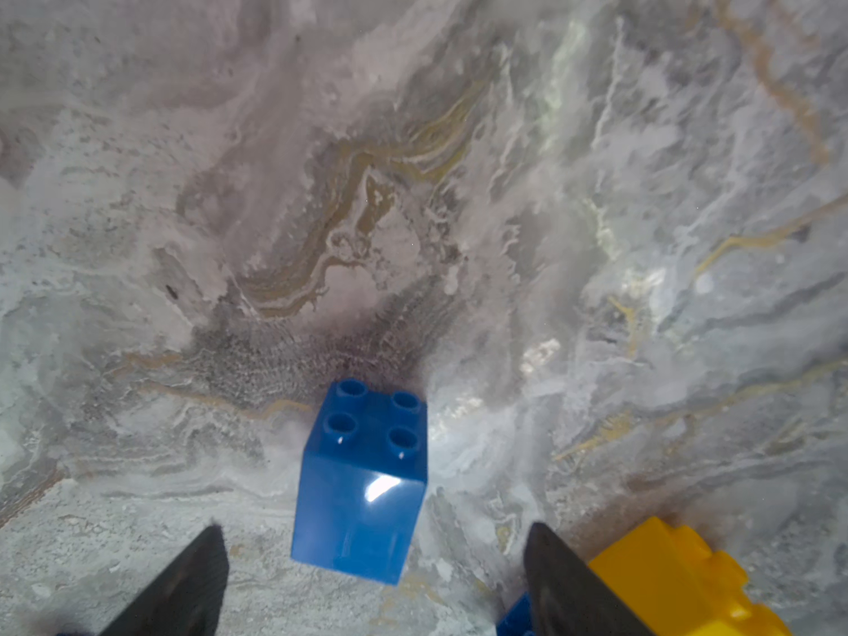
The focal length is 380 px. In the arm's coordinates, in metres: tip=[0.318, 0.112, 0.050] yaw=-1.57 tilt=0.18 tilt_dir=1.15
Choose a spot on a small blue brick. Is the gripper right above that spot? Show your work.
Small blue brick: at (363, 459)
Where the gripper would land: (372, 526)
Error right in the picture: about -0.002 m
Error up in the picture: about 0.020 m
Picture right, in the arm's axes = (cos(yaw), sin(yaw)) = (cos(-1.57), sin(-1.57)) = (0.001, -1.000)
Picture up, in the arm's axes = (-sin(yaw), cos(yaw)) = (1.000, 0.001)
Move = error right * picture right + error up * picture up = -0.002 * (0.001, -1.000) + 0.020 * (1.000, 0.001) = (0.020, 0.002) m
Target = tip + move = (0.318, 0.112) + (0.020, 0.002) = (0.338, 0.114) m
Length of the move = sqrt(0.020^2 + 0.002^2) = 0.02010 m
Lined up (within 0.02 m)? 0.02010 >= 0.02, so no
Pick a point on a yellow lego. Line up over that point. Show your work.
Yellow lego: at (679, 586)
Where the gripper would land: (372, 526)
Error right in the picture: about 0.087 m
Error up in the picture: about -0.021 m
Picture right, in the arm's axes = (cos(yaw), sin(yaw)) = (cos(-1.57), sin(-1.57)) = (0.001, -1.000)
Picture up, in the arm's axes = (-sin(yaw), cos(yaw)) = (1.000, 0.001)
Move = error right * picture right + error up * picture up = 0.087 * (0.001, -1.000) + (-0.021) * (1.000, 0.001) = (-0.021, -0.087) m
Target = tip + move = (0.318, 0.112) + (-0.021, -0.087) = (0.297, 0.025) m
Length of the move = sqrt((-0.021)^2 + (-0.087)^2) = 0.089 m
Already lined up (within 0.02 m)? 0.089 >= 0.02, so no
